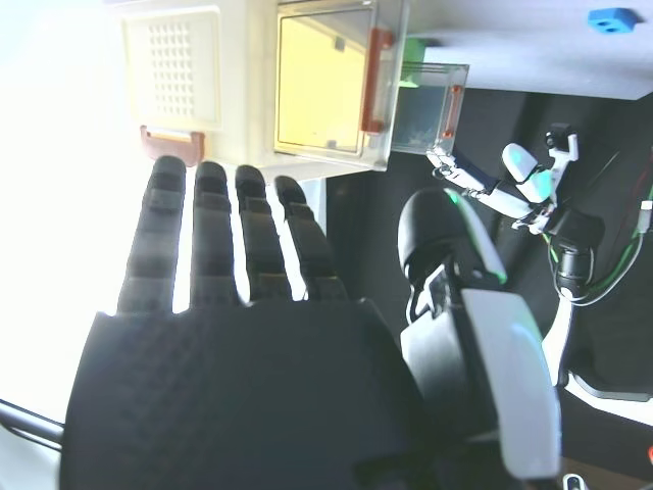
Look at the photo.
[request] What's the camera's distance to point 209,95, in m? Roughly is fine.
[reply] Maybe 0.24 m.
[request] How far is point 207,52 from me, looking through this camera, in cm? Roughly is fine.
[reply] Somewhere near 23 cm.
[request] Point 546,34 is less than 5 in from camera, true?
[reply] No
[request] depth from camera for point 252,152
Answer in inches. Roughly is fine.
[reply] 10 in, roughly.
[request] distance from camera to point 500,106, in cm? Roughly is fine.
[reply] Around 78 cm.
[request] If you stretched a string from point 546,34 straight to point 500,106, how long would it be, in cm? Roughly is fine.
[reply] Just about 52 cm.
